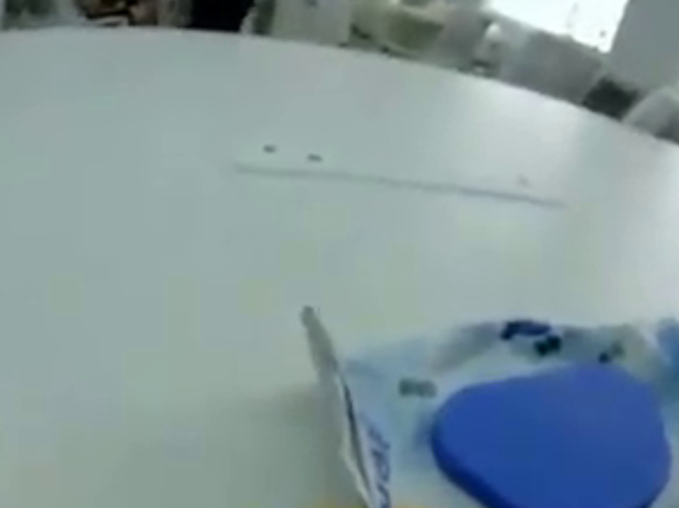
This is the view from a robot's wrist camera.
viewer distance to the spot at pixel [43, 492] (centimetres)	11.5
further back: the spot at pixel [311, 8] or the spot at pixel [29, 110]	spot at pixel [311, 8]
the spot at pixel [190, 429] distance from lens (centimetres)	15.0
